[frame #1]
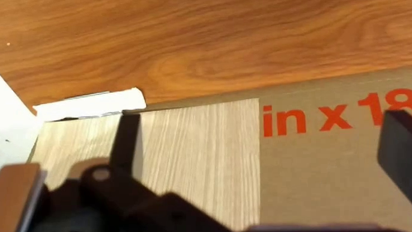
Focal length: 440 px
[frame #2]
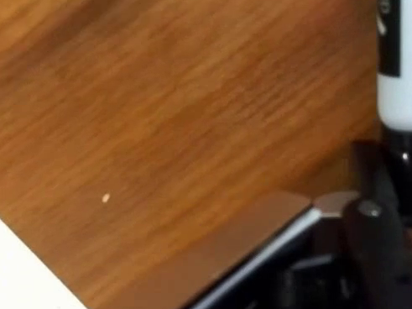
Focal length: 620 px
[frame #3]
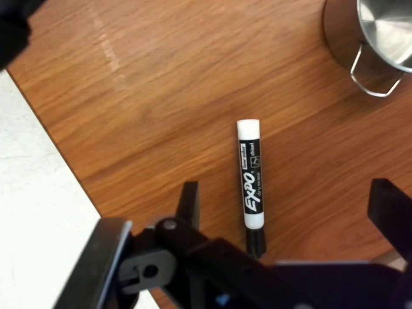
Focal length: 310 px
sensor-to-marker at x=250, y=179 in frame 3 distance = 25.6 cm.
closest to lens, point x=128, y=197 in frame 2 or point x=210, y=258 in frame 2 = Point x=210, y=258 in frame 2.
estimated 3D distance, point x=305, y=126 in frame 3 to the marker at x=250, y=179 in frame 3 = 6.6 cm.
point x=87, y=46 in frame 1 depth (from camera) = 34.7 cm.
